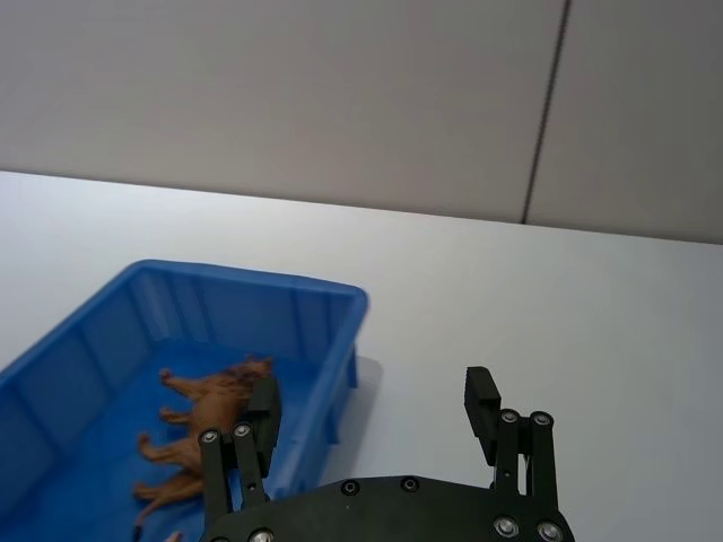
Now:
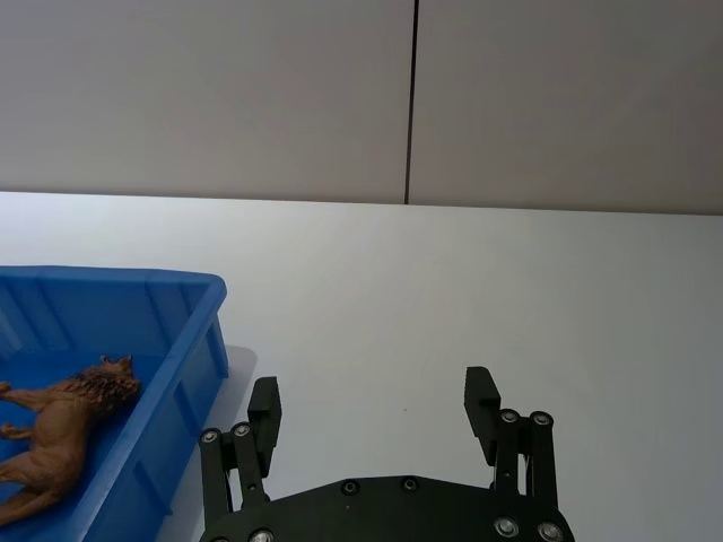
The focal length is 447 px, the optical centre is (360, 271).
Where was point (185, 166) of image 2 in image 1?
[307, 172]
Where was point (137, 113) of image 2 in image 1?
[269, 120]
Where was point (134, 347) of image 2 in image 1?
[269, 347]
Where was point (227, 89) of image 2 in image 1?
[358, 101]
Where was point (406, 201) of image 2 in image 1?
[523, 220]
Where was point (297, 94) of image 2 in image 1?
[427, 108]
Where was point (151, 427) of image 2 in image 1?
[314, 435]
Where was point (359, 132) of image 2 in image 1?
[485, 149]
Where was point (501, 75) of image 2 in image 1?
[650, 96]
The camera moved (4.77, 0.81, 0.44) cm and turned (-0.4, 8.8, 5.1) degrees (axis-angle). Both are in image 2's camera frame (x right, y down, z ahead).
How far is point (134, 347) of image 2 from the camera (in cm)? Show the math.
Same point in image 1: (269, 347)
Lens distortion: small
Corrected for the turn = (269, 347) rotated by (0.4, -8.8, -5.1) degrees = (202, 358)
Parallax in x = 202 − 134 = 68 px
Pixels from centre = 202 − 360 = -158 px
Depth = (focal length × move right − pixels from centre × move ahead) ÷ parallax = (447 × 4.77 − (-158) × 0.44) ÷ 68 = (2132.19 − (-69.52)) ÷ 68 = 2201.71 ÷ 68 = 32.4 cm
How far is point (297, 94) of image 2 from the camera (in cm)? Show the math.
Same point in image 1: (427, 108)
Lens distortion: small
Corrected for the turn = (427, 108) rotated by (0.4, -8.8, -5.1) degrees = (343, 104)
Parallax in x = 343 − 297 = 46 px
Pixels from centre = 343 − 360 = -17 px
Depth = (focal length × move right − pixels from centre × move ahead) ÷ parallax = (447 × 4.77 − (-17) × 0.44) ÷ 46 = (2132.19 − (-7.48)) ÷ 46 = 2139.67 ÷ 46 = 46.5 cm
